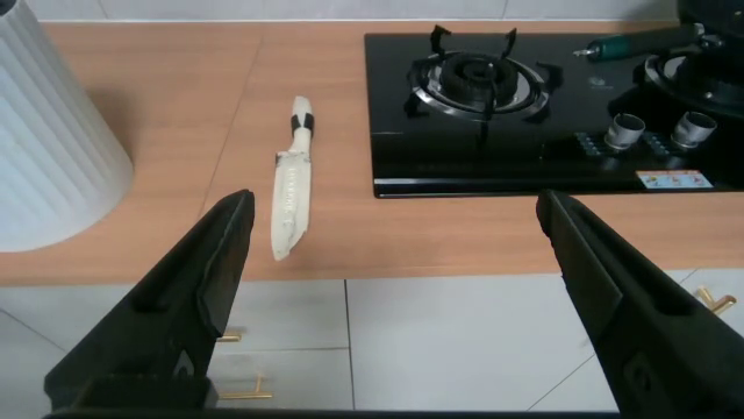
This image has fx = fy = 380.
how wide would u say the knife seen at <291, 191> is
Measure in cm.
3.8 cm
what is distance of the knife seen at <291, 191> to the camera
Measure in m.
Maybe 0.389 m.
